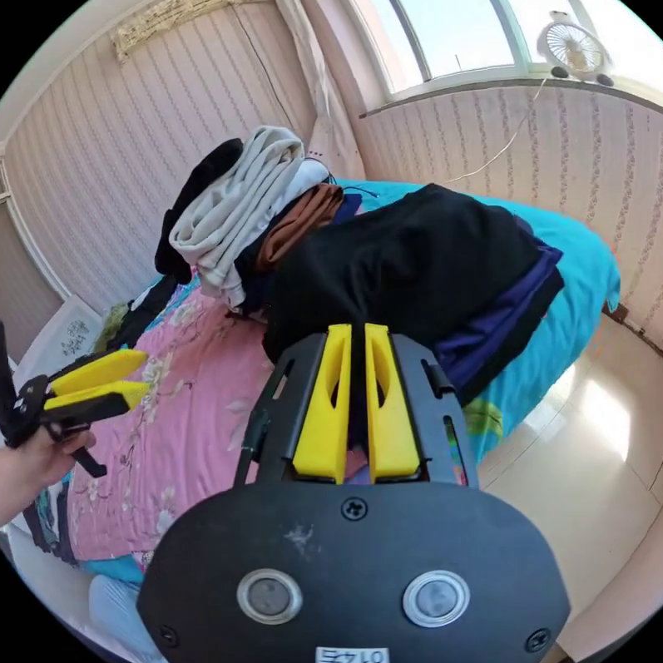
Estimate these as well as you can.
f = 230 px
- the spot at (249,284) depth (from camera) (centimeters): 40
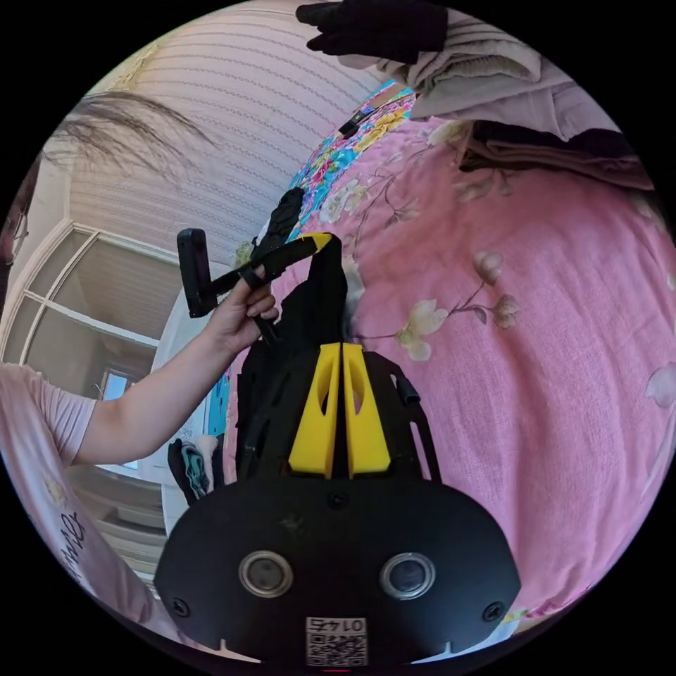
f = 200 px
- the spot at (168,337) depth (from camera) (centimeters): 114
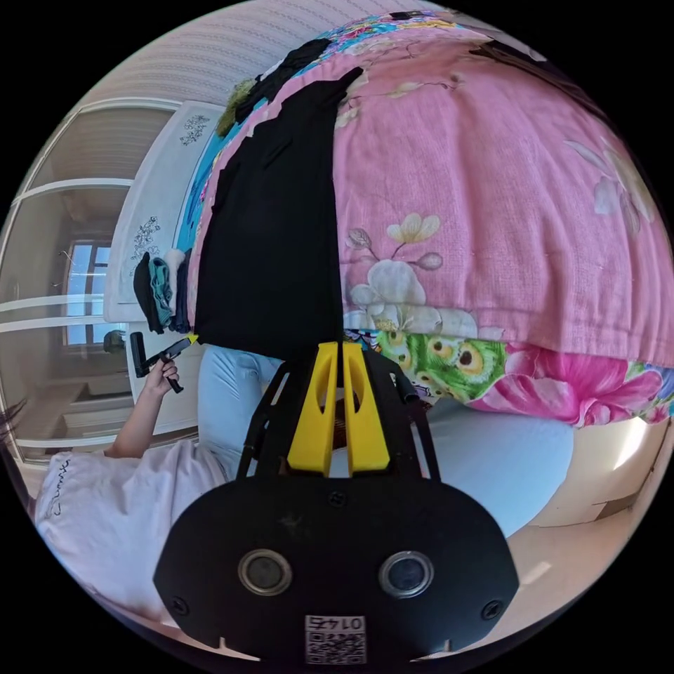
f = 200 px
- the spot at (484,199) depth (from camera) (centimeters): 9
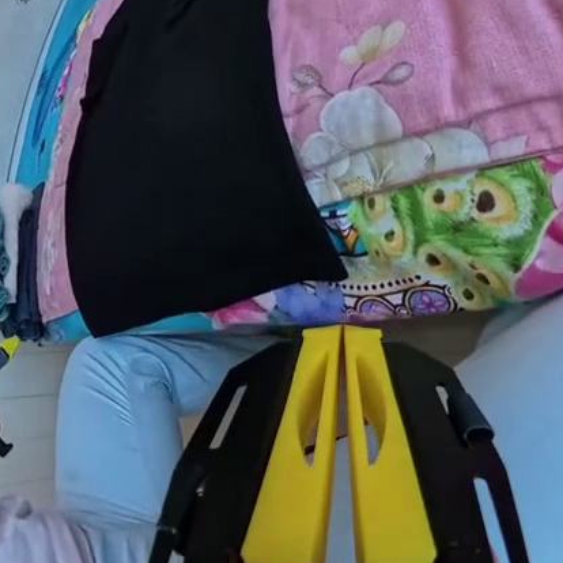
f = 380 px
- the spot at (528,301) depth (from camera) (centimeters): 17
